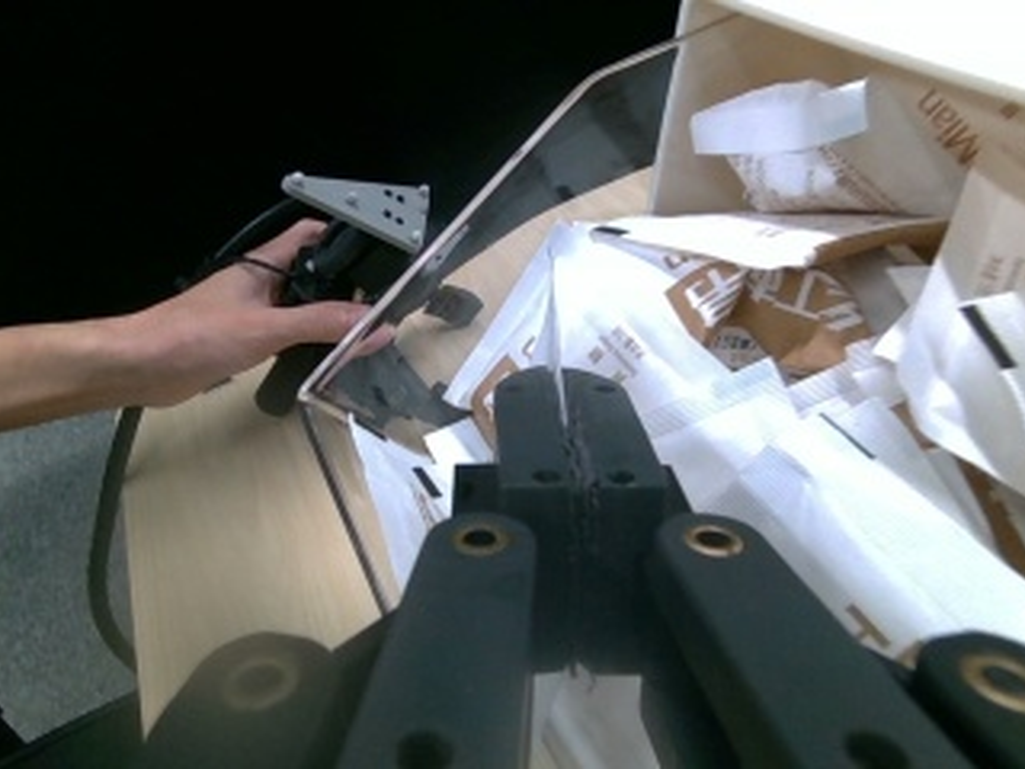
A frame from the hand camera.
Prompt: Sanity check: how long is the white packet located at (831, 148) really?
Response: 4.8 centimetres end to end.

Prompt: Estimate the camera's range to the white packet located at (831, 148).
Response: Maybe 12.8 centimetres.

